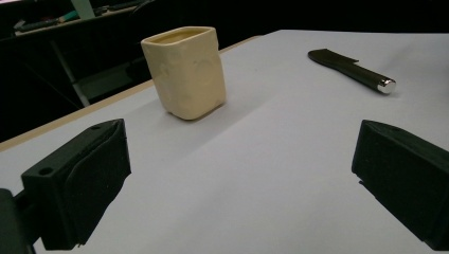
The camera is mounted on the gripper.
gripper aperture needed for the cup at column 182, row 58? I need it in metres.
0.097m
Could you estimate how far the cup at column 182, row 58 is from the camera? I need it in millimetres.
276mm
